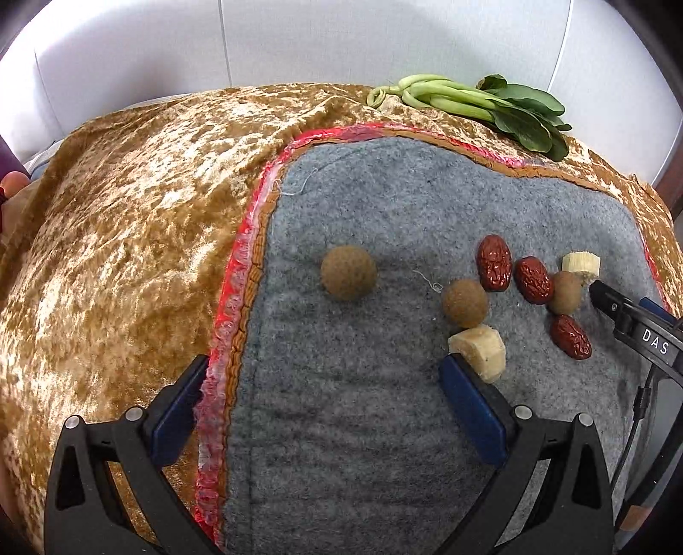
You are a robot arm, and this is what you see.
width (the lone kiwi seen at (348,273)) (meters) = 0.02
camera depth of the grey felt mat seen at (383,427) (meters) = 0.08
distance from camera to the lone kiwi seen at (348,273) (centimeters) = 10
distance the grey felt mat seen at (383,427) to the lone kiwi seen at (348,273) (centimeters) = 6
